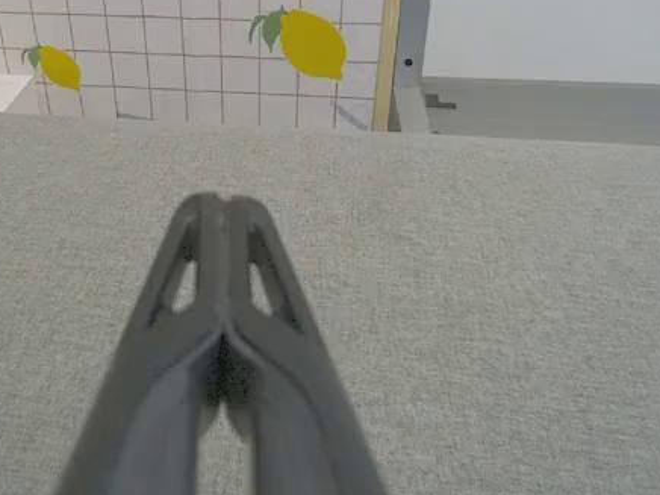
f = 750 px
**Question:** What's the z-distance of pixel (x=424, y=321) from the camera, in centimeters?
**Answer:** around 31 cm

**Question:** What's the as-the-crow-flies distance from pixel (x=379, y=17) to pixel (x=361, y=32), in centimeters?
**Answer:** around 3 cm

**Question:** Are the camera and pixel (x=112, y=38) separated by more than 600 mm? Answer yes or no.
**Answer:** yes

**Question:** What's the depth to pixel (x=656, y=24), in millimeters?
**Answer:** around 1074 mm

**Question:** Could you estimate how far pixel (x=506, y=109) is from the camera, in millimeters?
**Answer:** around 1159 mm

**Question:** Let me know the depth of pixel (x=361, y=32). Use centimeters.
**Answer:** around 90 cm

